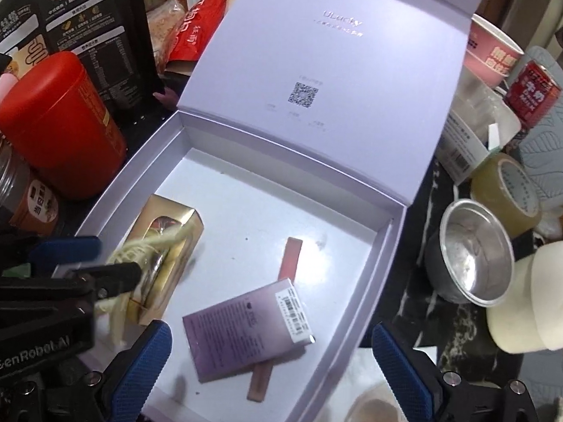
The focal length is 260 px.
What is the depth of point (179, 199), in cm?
24.1
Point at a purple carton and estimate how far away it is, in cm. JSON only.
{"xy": [248, 332], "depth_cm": 17.5}
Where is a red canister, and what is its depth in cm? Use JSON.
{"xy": [64, 126], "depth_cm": 15.8}
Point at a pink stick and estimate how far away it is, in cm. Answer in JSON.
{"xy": [288, 259], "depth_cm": 21.3}
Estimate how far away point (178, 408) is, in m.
0.17
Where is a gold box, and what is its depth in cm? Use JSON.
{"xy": [169, 233], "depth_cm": 18.8}
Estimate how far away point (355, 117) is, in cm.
17.5
